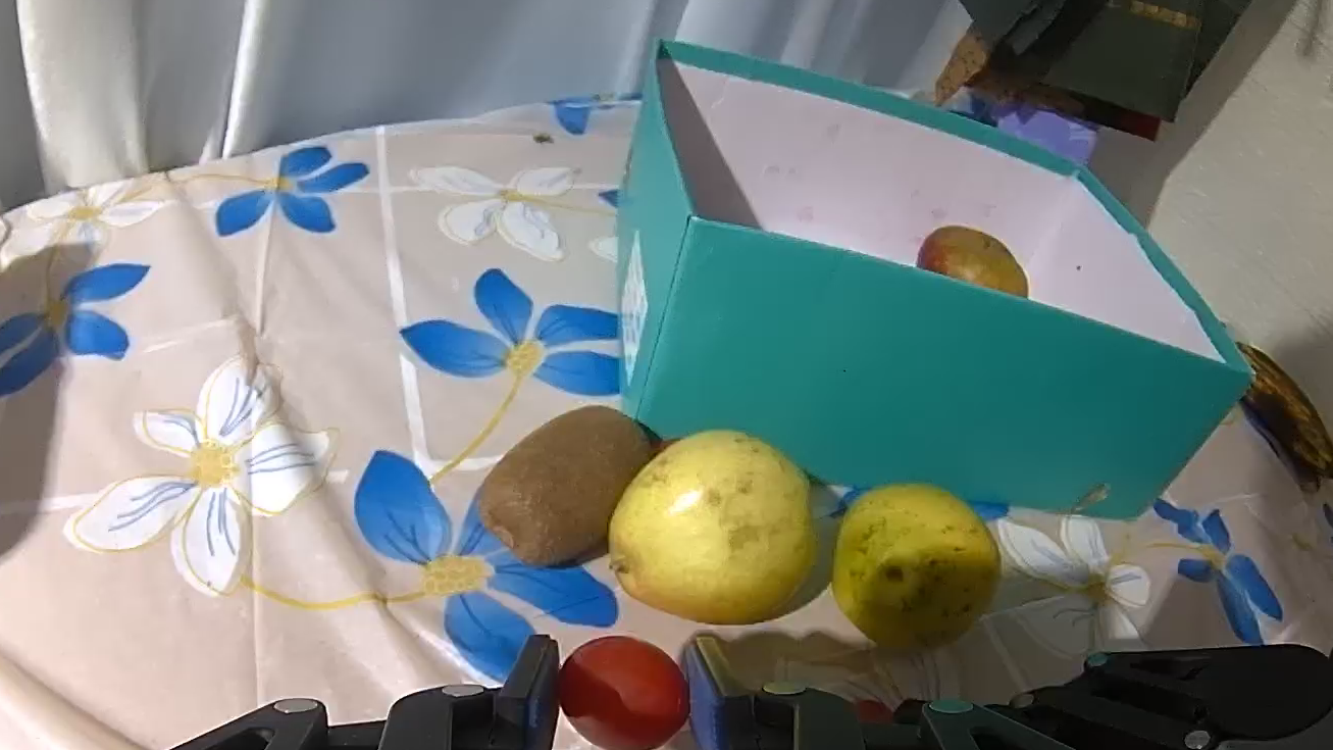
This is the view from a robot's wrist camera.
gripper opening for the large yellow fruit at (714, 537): 63 mm
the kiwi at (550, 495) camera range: 245 mm
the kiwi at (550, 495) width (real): 39 mm
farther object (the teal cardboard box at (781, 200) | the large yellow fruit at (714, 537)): the teal cardboard box
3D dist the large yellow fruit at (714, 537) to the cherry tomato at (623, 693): 93 mm
